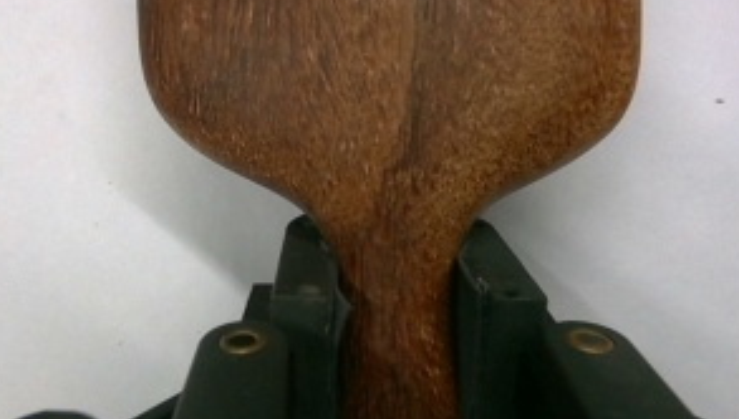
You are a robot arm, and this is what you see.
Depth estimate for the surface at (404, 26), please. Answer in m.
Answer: 0.066 m
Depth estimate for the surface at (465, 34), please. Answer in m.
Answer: 0.066 m
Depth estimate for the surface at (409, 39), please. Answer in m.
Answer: 0.066 m
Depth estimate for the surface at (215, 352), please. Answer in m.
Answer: 0.061 m
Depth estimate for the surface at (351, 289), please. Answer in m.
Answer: 0.069 m
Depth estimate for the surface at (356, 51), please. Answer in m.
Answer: 0.066 m
